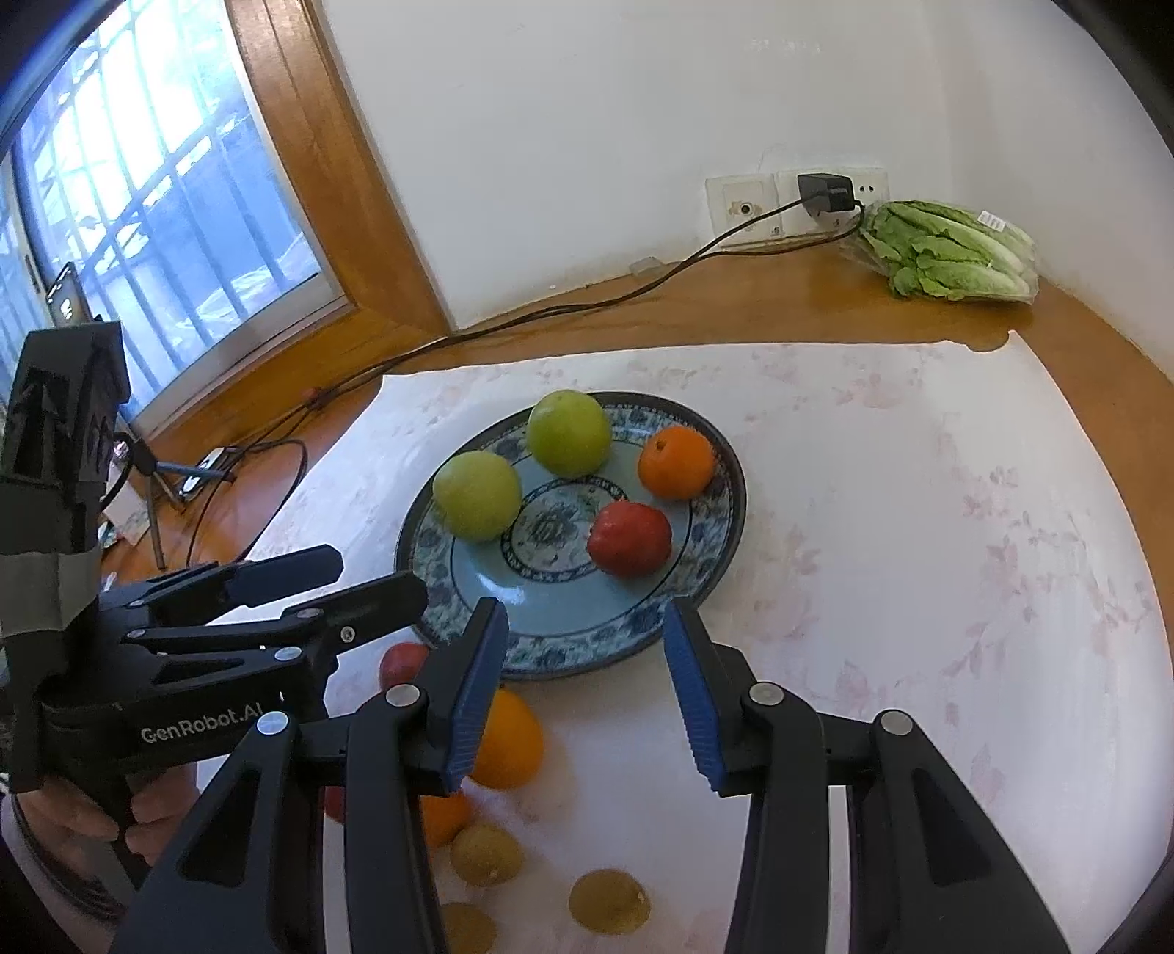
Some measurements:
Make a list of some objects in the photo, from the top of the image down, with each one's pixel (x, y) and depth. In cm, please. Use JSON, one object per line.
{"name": "white wall socket", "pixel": [870, 184], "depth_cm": 39.6}
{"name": "black power adapter", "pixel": [818, 192], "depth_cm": 35.2}
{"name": "white wall socket", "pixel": [733, 201], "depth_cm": 42.5}
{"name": "green apple", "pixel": [569, 433], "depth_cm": 22.2}
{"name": "orange fruit", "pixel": [677, 462], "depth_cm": 19.4}
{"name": "green apple", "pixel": [478, 494], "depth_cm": 20.5}
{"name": "red apple", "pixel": [627, 539], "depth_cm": 17.5}
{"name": "blue patterned plate", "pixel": [567, 616], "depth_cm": 18.6}
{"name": "red apple", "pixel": [401, 663], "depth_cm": 16.4}
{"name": "orange fruit", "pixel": [511, 751], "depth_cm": 13.1}
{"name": "orange fruit", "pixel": [443, 818], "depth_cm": 11.8}
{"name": "brown potato", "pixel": [483, 855], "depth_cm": 10.9}

